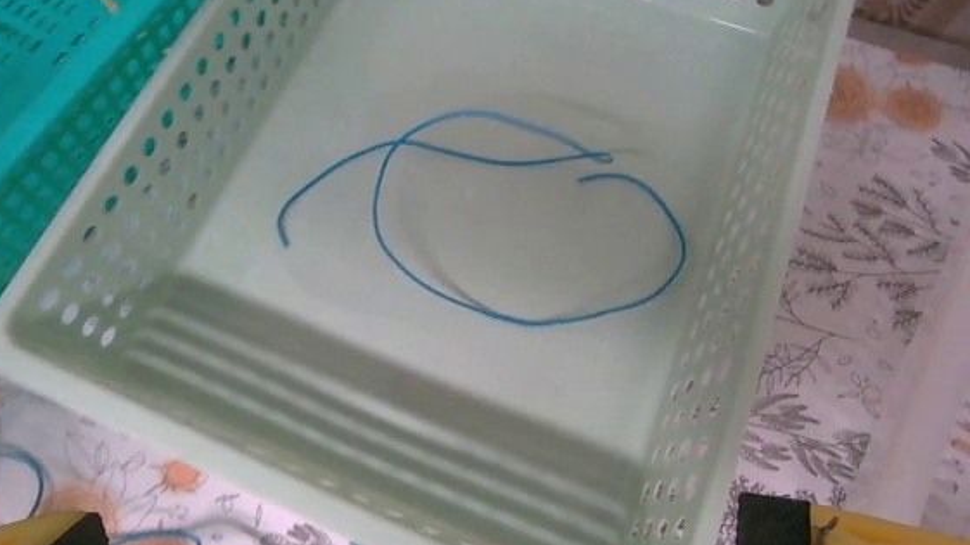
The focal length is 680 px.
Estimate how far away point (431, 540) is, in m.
0.210
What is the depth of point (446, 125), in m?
0.356
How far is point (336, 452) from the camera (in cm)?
29.8
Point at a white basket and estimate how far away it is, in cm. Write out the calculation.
Location: (545, 466)
Edges: (191, 24), (776, 296)
Apparent span = sqrt((776 - 191)^2 + (296 - 24)^2) = 645 px
Actual span: about 25.3 cm
Depth = focal length * actual span / apparent span = 680 * 25.3 / 645 = 26.7 cm
